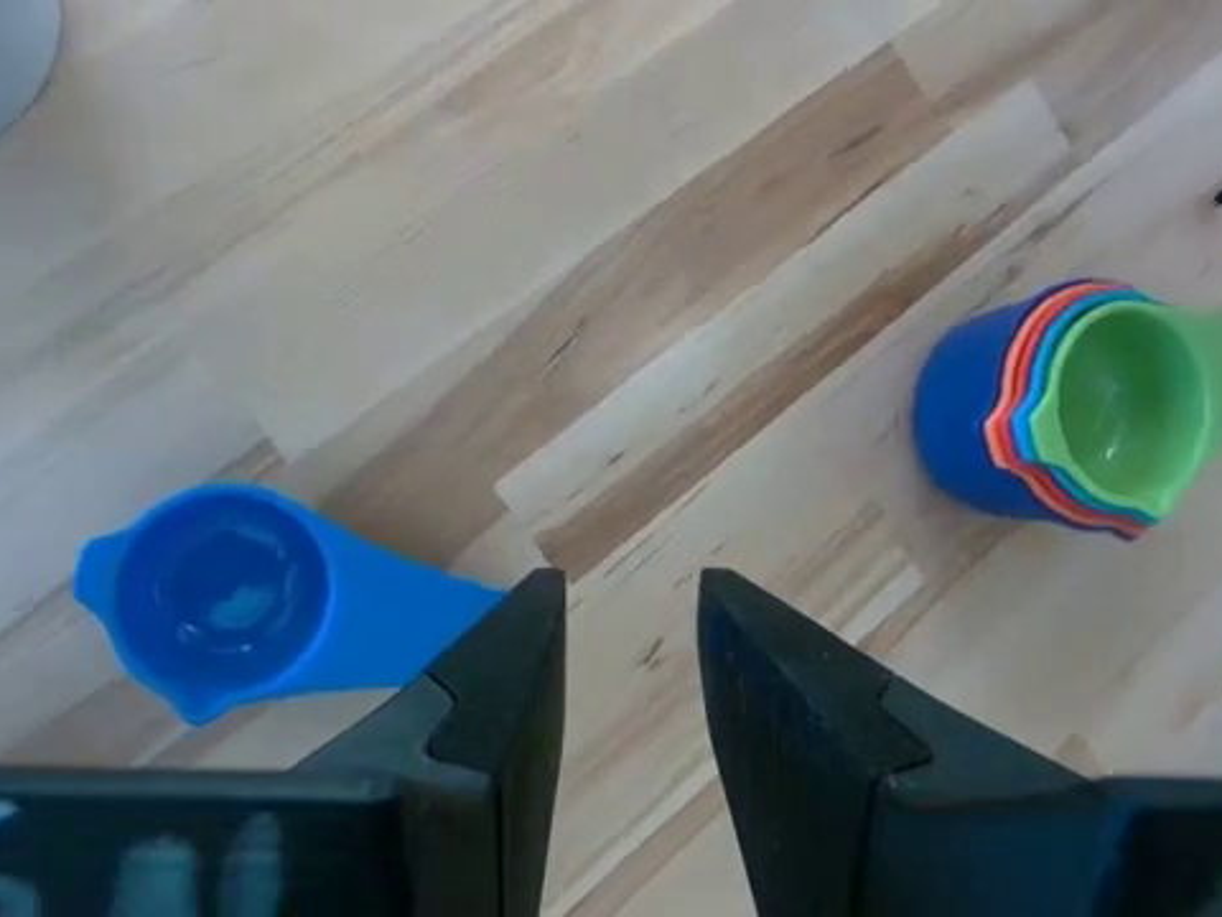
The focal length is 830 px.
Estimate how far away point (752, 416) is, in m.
0.303
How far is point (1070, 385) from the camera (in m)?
0.271
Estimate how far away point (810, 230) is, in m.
0.310
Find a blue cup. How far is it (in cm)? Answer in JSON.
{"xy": [253, 607], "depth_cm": 25.2}
